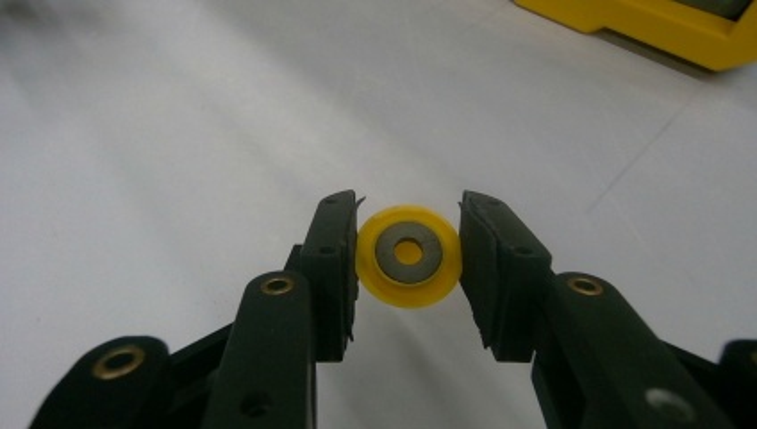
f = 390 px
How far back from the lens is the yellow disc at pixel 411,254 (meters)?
roughly 0.091 m
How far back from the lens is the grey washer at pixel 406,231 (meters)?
roughly 0.091 m
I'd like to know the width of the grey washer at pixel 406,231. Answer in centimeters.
roughly 1.5 cm
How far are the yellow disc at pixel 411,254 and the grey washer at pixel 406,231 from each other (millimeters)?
roughly 6 mm
